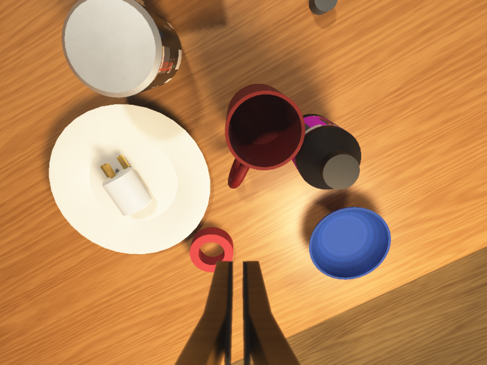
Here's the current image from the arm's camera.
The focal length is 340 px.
forward distance from fingertips along the gripper's axis to the spot at (68, 69) - 11.1 inches
lateral correction for the roll of tape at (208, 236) - left
the mug alignment move from the gripper axis - 1.0 inches right and 0.0 inches up
the cylinder near (321, 6) distance along gripper axis - 10.1 inches
